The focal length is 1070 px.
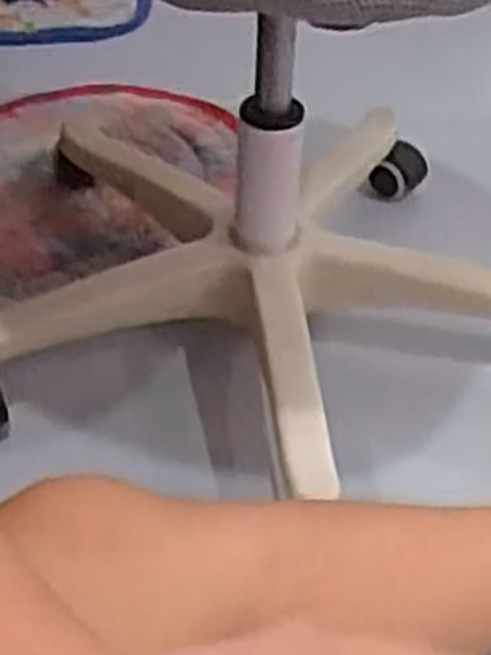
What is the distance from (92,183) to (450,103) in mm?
449

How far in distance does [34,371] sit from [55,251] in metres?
0.139

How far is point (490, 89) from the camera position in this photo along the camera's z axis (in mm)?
1240

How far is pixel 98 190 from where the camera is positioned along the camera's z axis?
1030 mm

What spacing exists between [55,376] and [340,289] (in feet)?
0.807

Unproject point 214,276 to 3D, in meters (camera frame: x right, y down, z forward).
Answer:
(-0.024, -0.039, 0.833)

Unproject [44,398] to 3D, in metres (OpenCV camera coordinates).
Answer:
(-0.167, 0.059, 0.889)

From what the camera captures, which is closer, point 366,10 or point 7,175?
point 366,10

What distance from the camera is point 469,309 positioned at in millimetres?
870

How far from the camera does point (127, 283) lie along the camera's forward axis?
0.813 metres

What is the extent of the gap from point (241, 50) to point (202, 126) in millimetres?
218

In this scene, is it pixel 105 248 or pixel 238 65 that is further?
pixel 238 65

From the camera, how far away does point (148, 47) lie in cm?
131.8

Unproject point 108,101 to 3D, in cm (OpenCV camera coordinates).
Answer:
(-15.0, -24.7, 118.0)

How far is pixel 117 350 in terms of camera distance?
87.7cm

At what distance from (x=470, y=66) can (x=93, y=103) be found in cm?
43.6

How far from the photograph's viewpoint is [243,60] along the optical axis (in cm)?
131.2

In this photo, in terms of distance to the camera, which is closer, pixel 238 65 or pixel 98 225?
pixel 98 225

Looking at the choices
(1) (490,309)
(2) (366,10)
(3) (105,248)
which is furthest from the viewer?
(3) (105,248)

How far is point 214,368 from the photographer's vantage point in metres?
0.877

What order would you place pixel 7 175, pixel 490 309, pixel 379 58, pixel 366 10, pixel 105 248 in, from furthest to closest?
pixel 379 58
pixel 7 175
pixel 105 248
pixel 490 309
pixel 366 10

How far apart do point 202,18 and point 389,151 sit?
36.3cm

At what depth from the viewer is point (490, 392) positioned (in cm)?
89.0
